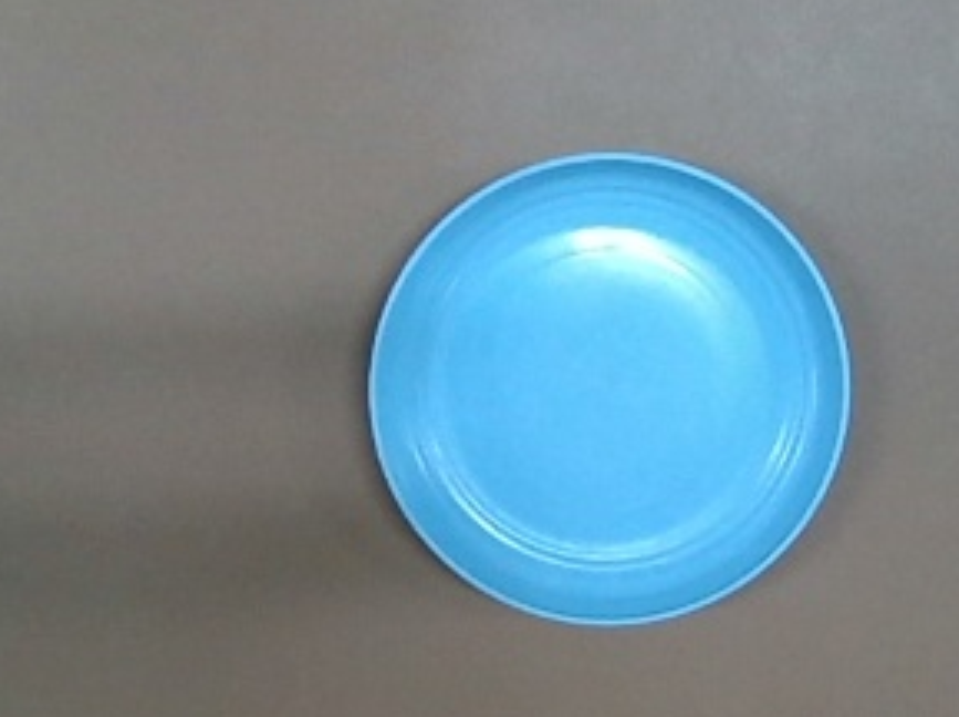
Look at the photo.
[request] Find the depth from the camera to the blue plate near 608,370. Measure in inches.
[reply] It's about 21.4 in away.
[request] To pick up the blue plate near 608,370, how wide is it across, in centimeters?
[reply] Just about 19.7 cm.
